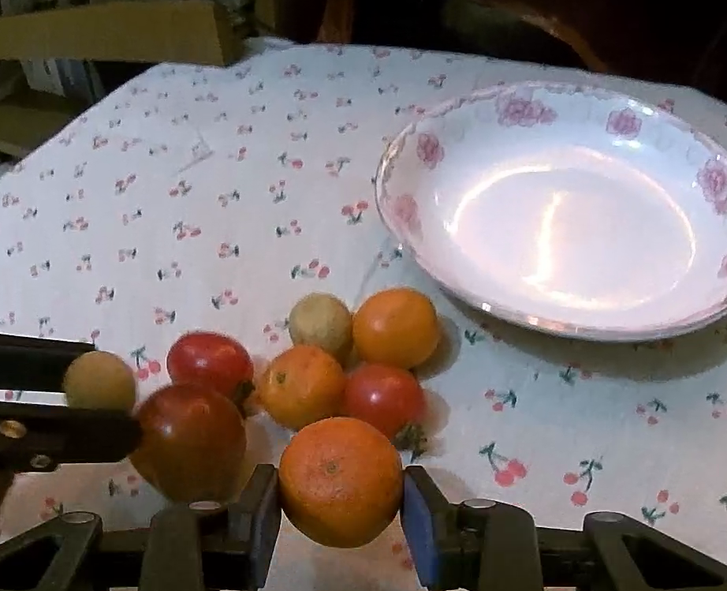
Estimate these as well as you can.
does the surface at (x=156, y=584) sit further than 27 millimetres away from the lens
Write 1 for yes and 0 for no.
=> 1
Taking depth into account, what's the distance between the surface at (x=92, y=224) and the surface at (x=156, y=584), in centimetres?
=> 29.5
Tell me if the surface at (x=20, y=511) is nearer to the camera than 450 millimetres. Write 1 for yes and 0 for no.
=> 1
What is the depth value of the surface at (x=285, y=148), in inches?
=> 13.5
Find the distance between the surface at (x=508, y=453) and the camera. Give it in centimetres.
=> 19.6
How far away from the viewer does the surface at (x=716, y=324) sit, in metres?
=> 0.221
